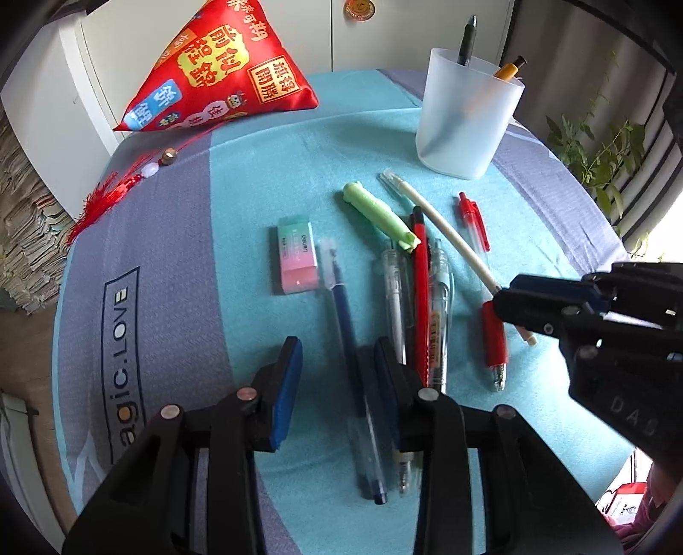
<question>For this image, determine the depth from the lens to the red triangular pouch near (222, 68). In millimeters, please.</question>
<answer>Looks like 160 millimeters.</answer>
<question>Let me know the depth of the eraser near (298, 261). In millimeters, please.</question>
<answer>The eraser near (298, 261) sits about 138 millimeters away.</answer>
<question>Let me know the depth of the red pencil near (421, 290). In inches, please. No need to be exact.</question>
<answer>The camera is 5 inches from the red pencil near (421, 290).</answer>
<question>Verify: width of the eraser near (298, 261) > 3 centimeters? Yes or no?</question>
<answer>No.</answer>
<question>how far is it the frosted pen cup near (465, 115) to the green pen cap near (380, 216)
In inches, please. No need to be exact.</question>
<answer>My estimate is 4 inches.</answer>
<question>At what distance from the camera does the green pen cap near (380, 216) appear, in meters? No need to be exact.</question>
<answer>That's 0.15 meters.</answer>
